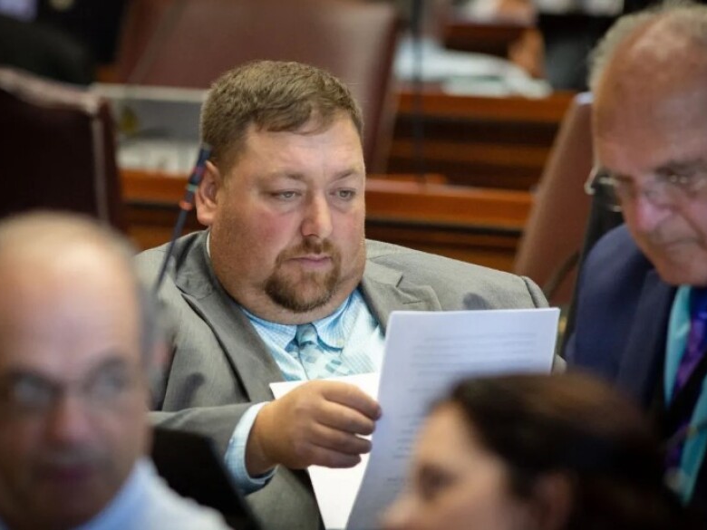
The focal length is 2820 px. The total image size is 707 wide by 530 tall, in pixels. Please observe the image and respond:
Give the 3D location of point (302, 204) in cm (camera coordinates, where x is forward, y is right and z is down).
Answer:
(433, -8, -9)

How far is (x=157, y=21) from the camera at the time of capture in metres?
8.98

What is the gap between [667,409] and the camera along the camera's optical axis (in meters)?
3.82

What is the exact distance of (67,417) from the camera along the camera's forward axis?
2.30m

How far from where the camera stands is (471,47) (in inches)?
586

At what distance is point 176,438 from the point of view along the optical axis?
3216 mm

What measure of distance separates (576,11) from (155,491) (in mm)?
13201

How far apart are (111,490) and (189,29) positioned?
6.37 meters

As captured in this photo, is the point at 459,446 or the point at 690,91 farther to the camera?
the point at 690,91

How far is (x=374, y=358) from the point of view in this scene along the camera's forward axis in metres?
4.46

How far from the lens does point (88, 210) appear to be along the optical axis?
5.67m

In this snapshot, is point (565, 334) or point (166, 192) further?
point (166, 192)

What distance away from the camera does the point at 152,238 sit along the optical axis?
7.40m

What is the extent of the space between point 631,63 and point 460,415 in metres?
1.84

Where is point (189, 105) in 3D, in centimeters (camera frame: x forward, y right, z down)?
(766, -44, -43)

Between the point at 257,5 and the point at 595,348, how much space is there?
426cm

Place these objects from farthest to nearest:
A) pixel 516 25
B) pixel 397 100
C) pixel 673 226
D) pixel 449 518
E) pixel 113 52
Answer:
pixel 516 25, pixel 113 52, pixel 397 100, pixel 673 226, pixel 449 518

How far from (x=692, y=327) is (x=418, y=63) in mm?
4299

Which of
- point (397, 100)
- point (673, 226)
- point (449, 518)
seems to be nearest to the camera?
point (449, 518)

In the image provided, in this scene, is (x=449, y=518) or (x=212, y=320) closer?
(x=449, y=518)

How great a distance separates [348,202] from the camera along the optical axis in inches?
172

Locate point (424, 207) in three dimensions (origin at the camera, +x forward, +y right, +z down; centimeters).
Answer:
(709, 18, -14)

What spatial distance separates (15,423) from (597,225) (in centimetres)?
303
